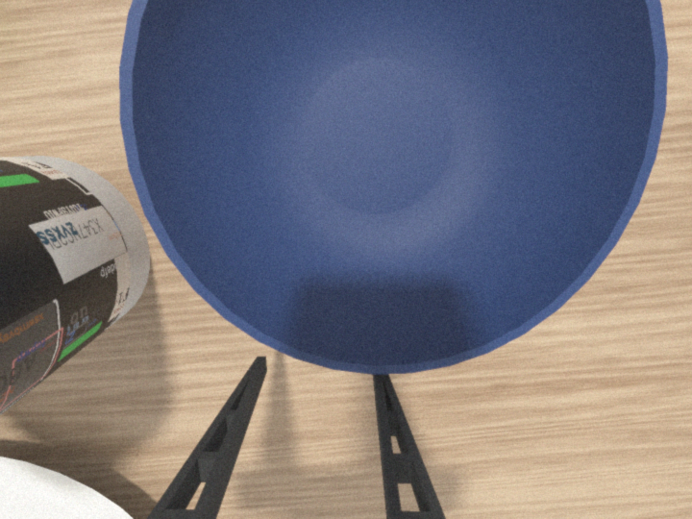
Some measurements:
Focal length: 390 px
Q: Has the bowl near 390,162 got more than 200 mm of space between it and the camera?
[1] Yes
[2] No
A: 2
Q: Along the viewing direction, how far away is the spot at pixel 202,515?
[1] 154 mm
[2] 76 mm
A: 2
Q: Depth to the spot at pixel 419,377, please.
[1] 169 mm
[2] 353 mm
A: 1
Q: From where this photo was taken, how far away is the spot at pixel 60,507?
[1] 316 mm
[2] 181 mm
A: 2
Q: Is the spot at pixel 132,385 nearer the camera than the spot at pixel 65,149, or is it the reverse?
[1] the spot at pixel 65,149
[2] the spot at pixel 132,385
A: 1
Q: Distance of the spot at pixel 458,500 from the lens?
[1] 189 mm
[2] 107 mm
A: 1
